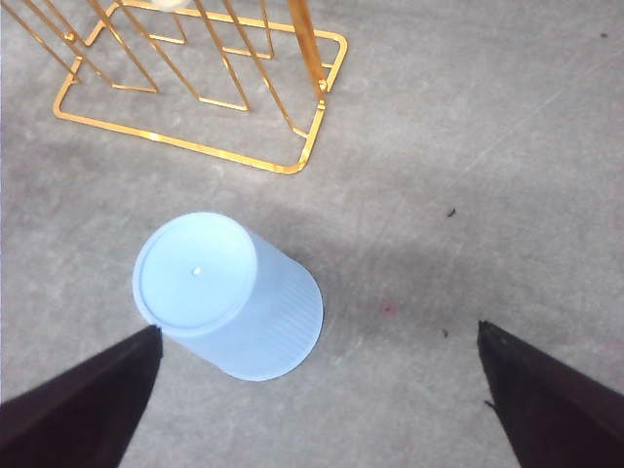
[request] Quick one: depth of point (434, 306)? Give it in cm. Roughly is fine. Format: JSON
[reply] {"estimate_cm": 28}
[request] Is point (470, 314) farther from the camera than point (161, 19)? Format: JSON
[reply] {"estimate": false}
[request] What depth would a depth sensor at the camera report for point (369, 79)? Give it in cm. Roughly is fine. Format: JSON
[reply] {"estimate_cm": 35}
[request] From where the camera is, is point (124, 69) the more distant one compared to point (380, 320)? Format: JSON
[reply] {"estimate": true}
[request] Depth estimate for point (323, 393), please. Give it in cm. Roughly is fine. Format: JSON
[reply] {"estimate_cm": 27}
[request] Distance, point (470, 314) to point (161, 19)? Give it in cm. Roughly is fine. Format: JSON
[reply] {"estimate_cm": 36}
